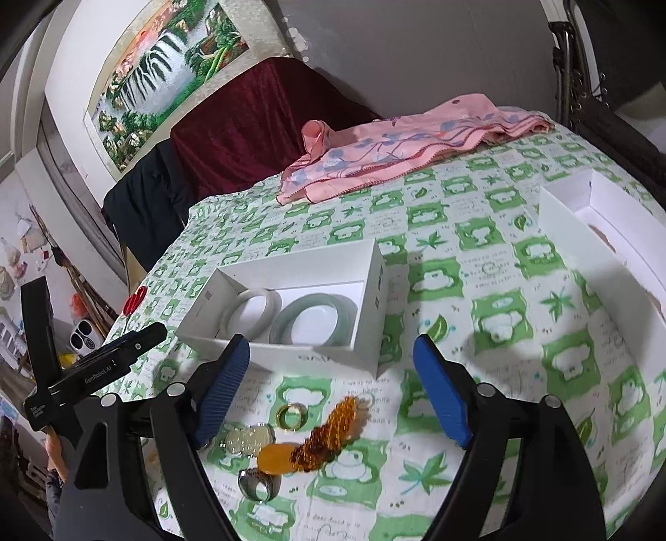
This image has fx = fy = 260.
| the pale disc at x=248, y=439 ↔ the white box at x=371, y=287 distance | 143mm. |
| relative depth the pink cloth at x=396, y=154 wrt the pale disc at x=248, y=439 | 218mm. |
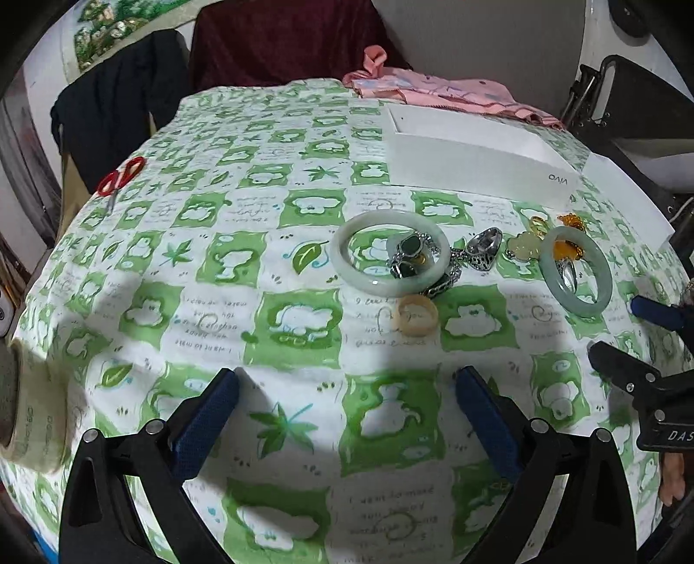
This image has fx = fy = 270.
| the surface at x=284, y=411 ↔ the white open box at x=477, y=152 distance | 211mm. |
